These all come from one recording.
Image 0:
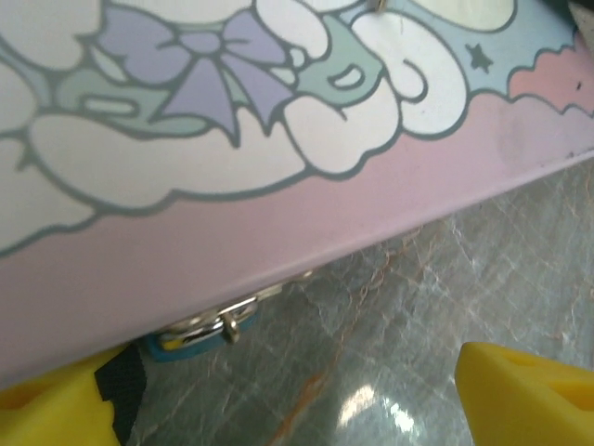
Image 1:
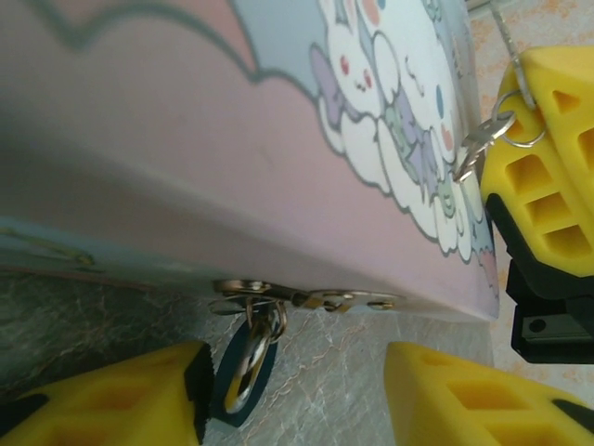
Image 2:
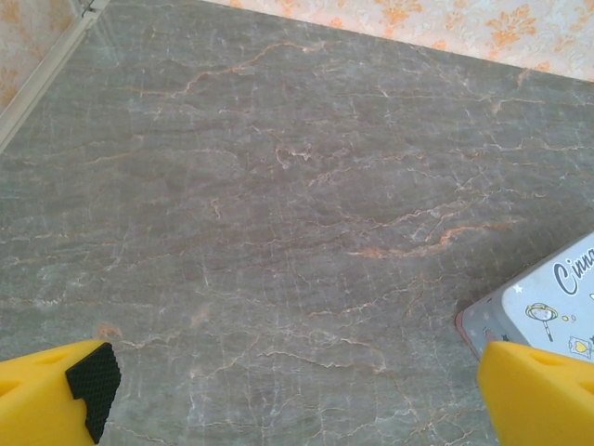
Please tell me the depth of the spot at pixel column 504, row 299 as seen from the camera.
25 cm

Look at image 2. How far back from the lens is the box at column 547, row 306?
25 cm

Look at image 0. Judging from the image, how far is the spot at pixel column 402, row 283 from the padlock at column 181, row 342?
8 cm

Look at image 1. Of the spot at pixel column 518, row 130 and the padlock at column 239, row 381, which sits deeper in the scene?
The spot at pixel column 518, row 130

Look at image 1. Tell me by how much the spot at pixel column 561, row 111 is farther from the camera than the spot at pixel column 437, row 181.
2 cm

